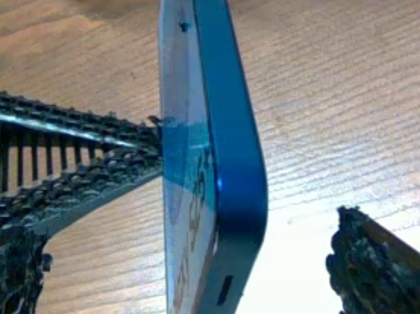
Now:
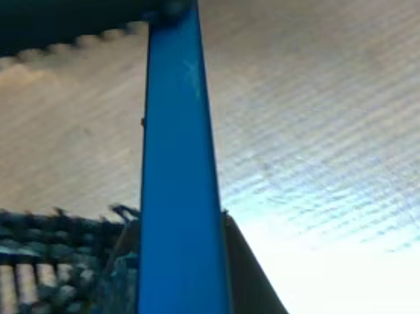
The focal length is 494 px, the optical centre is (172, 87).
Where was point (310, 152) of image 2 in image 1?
[317, 109]
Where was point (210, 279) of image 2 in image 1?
moved
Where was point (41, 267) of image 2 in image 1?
[96, 150]
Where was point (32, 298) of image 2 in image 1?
[89, 164]
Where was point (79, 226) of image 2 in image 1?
[125, 125]
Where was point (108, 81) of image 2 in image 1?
[153, 33]
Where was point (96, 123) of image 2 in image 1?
[140, 68]
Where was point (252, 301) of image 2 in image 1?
on the gripper
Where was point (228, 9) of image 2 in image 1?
out of view
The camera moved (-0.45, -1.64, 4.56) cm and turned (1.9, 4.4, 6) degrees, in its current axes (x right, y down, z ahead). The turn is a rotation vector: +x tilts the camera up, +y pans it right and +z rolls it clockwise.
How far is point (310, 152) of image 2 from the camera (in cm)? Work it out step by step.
Match in image 1: (317, 109)
Lens distortion: small
Without the rotation = (317, 109) rotated by (-1.9, -4.4, -6) degrees = (279, 112)
Shift in y = 112 - 152 = -40 px
Pixels from centre = 112 - 87 = 25 px
Depth = (focal length × move down - pixels from centre × move ahead) / shift = (494 × (-1.64) - 25 × 4.56) / (-40) = (-810.16 - 114) / (-40) = -924.16 / (-40) = 23.1 cm
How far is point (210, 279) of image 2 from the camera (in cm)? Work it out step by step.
Match in image 1: it moved, so can't triangulate
Depth ≈ 6.3 cm
